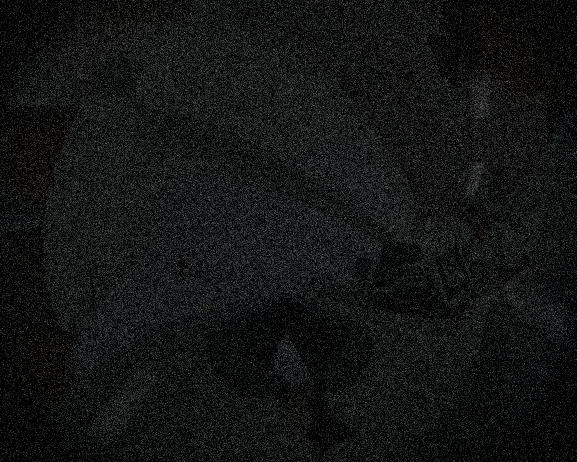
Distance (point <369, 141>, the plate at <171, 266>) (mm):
2110
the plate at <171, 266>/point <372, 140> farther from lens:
point <372, 140>
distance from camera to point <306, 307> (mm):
85
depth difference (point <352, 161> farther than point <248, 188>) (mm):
330
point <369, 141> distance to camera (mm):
1332
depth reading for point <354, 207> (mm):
1253
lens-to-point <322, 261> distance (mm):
1229
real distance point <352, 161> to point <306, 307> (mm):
1376
